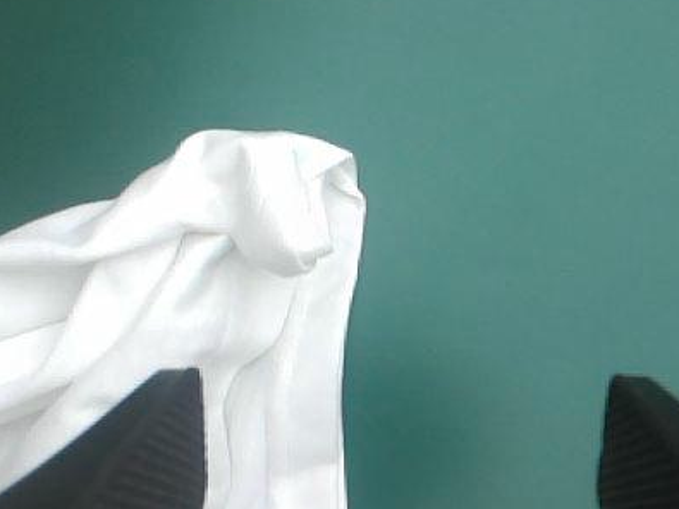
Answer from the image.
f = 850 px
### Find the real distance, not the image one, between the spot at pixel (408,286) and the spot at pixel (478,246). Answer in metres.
Close to 0.03 metres.

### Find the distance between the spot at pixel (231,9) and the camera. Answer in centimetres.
I'd estimate 28 centimetres.

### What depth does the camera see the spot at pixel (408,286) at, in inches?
The spot at pixel (408,286) sits about 11 inches away.

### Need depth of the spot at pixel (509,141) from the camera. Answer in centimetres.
It's about 28 centimetres away.

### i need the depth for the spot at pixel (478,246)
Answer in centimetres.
It's 28 centimetres away.

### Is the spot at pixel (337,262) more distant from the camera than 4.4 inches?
yes

